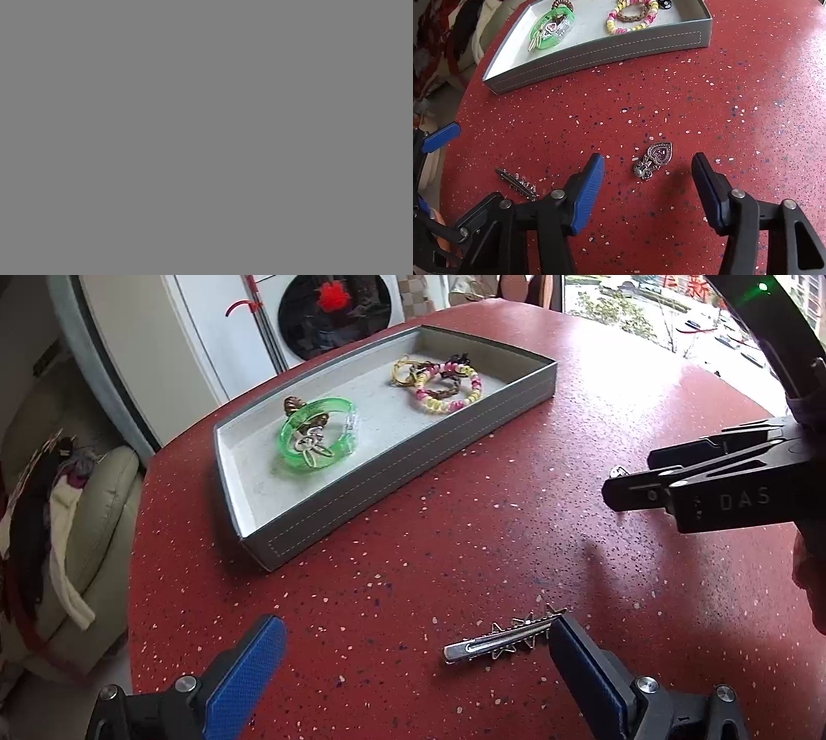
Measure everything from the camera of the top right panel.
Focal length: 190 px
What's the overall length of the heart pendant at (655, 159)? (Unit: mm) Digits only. 35
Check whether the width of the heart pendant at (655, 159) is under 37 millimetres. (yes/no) Yes.
